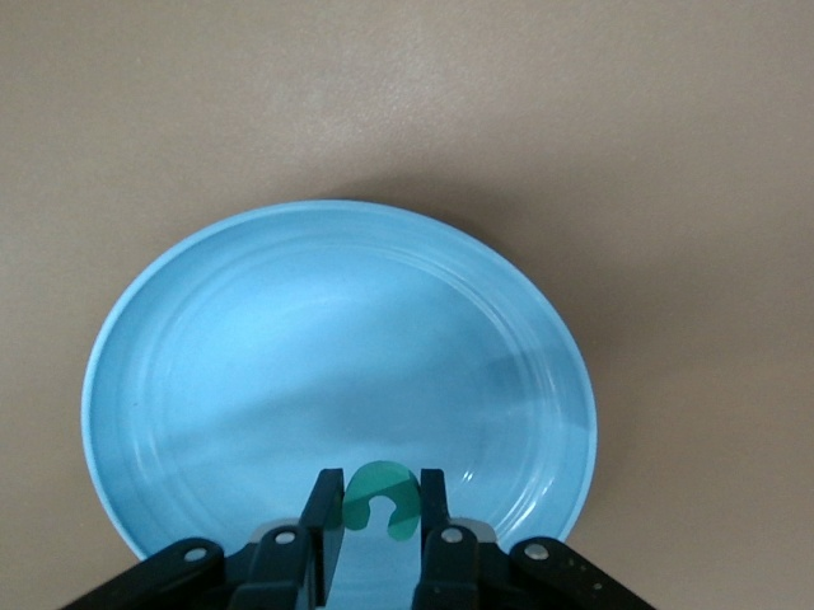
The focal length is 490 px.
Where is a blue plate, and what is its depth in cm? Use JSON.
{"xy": [307, 337], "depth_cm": 19.8}
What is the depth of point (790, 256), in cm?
19.5
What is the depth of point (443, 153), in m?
0.181
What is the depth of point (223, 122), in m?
0.177
